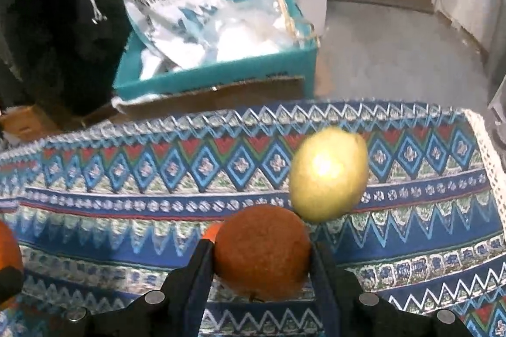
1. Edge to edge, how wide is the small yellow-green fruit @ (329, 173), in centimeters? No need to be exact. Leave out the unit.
6
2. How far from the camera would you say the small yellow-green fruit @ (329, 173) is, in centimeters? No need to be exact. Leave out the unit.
20
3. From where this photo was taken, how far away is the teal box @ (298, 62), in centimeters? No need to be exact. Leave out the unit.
40
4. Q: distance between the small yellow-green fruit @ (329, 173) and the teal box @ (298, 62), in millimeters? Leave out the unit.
275
